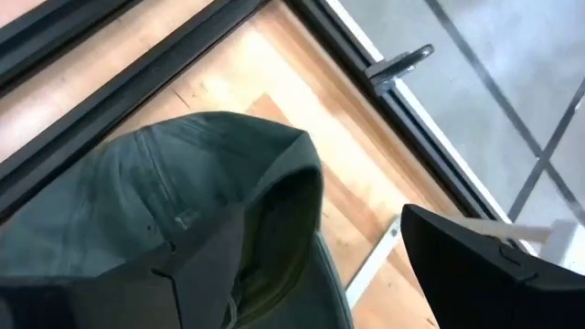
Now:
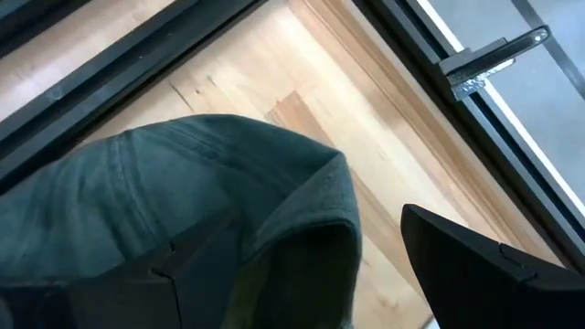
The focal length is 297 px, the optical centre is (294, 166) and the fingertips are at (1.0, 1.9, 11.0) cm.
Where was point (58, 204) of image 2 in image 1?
[102, 182]
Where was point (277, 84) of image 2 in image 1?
[252, 88]
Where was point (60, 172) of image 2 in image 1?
[102, 157]
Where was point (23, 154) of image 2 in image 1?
[66, 151]
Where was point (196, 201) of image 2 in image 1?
[203, 174]
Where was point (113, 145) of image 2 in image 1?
[140, 137]
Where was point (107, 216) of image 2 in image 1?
[138, 190]
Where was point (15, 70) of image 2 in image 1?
[49, 83]
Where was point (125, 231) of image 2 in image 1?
[152, 201]
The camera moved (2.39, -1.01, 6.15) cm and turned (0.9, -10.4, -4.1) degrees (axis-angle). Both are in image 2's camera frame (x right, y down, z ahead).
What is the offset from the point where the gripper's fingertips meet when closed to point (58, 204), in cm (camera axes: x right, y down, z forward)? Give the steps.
In image 1: (102, 182)
Lens distortion: small
With the camera's turn undone = (102, 182) rotated by (-0.9, 10.4, 4.1) degrees = (170, 174)
Disparity in x = 170 - 58 = 112 px
Pixels from centre = 170 - 294 = -124 px
Depth = (focal length * move right - pixels from centre * move ahead) / disparity = (297 * 2.39 - (-124) * 6.15) / 112 = (709.83 - (-762.6)) / 112 = 1472.43 / 112 = 13.1 cm
Right of the camera = (x - centre x) * depth / focal length = (58 - 294) * 13.1 / 297 = -10.4 cm
Down from the camera = (y - centre y) * depth / focal length = (204 - 166) * 13.1 / 297 = 1.7 cm
Offset = (right, down, depth) - fingertips = (-10.4, 1.7, 13.1) - (1.0, 1.9, 11.0) = (-11.4, -0.2, 2.1) cm
Between the fingers? no
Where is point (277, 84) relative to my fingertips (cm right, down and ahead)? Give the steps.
In image 1: (252, 88)
Lens distortion: small
With the camera's turn undone = (252, 88) rotated by (-0.9, 10.4, 4.1) degrees = (312, 93)
Disparity in x = 312 - 277 = 35 px
Pixels from centre = 312 - 294 = 18 px
Depth = (focal length * move right - pixels from centre * move ahead) / disparity = (297 * 2.39 - 18 * 6.15) / 35 = (709.83 - 110.7) / 35 = 599.13 / 35 = 17.1 cm
Right of the camera = (x - centre x) * depth / focal length = (277 - 294) * 17.1 / 297 = -1.0 cm
Down from the camera = (y - centre y) * depth / focal length = (84 - 166) * 17.1 / 297 = -4.7 cm
Offset = (right, down, depth) - fingertips = (-1.0, -4.7, 17.1) - (1.0, 1.9, 11.0) = (-2.0, -6.6, 6.1) cm
Between the fingers? no
